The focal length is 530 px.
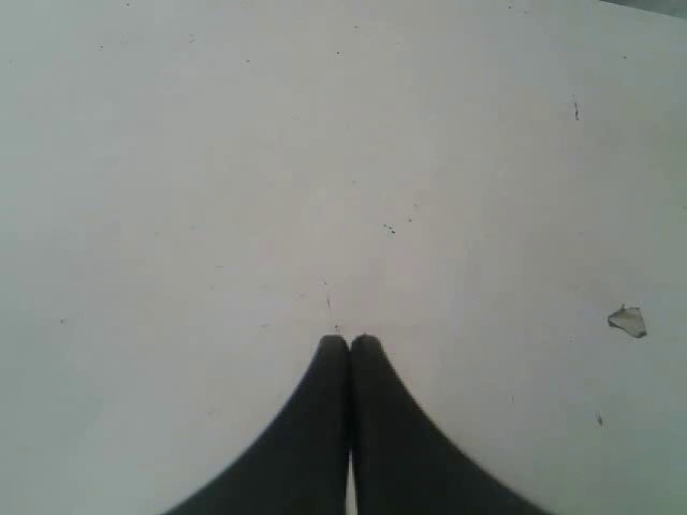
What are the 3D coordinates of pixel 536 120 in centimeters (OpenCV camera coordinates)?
(16.0, -9.3, 43.7)

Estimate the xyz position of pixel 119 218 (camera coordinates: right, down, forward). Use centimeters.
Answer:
(-12.7, -0.9, 30.4)

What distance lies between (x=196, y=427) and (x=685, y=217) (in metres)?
0.346

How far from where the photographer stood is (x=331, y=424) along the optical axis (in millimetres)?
81

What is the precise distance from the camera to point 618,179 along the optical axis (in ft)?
1.288

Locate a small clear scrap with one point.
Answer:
(628, 319)

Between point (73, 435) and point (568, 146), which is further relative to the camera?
point (568, 146)

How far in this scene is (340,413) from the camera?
0.277 feet

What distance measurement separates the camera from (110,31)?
45.3cm

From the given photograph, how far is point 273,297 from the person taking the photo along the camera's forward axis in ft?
0.910

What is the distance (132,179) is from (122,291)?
88 millimetres

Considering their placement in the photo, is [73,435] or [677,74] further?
[677,74]

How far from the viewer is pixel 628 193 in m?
0.382

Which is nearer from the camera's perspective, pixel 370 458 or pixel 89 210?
pixel 370 458

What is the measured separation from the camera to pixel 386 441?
75mm

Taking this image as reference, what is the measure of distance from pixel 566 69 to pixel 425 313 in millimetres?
345

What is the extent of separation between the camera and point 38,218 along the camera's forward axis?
0.971 feet
